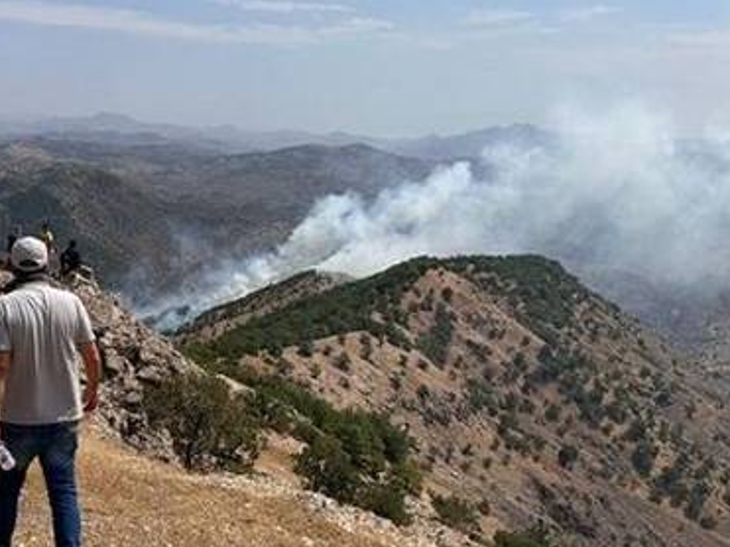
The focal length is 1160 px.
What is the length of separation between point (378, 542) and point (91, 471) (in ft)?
12.9

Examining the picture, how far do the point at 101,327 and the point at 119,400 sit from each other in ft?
15.4

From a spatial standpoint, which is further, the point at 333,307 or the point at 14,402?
the point at 333,307

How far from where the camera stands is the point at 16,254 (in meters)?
8.81

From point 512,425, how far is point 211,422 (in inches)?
1964

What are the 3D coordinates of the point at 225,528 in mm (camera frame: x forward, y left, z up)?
(12840, 1553, -2835)

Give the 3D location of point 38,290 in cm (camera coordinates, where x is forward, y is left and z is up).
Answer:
(879, 251, -13)

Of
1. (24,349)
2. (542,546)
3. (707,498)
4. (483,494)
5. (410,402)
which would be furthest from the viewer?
(707,498)

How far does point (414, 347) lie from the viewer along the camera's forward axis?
76267 millimetres

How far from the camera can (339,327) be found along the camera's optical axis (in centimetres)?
7184

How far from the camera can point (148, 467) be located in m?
17.9

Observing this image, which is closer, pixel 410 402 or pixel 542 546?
pixel 542 546

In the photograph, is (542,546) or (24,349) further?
(542,546)

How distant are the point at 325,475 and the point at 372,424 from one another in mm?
21250

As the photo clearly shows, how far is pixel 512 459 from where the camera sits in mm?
66604

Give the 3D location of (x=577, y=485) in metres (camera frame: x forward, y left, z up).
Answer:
(68.35, -12.30, -12.29)

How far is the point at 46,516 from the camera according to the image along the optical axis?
1216 cm

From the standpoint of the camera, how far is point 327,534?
14.0m

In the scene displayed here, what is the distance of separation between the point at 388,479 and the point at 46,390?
2491 centimetres

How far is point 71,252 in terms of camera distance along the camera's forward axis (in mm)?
32510

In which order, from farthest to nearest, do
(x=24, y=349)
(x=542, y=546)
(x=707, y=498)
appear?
1. (x=707, y=498)
2. (x=542, y=546)
3. (x=24, y=349)

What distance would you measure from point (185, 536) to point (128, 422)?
12840 mm

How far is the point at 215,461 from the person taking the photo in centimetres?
2558
